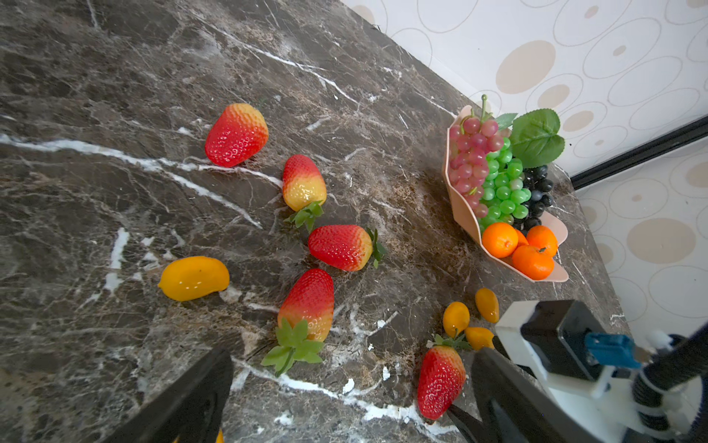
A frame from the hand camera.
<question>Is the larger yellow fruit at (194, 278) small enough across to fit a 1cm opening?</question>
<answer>no</answer>
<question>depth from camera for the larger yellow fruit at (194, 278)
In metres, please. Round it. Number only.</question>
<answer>0.16</answer>
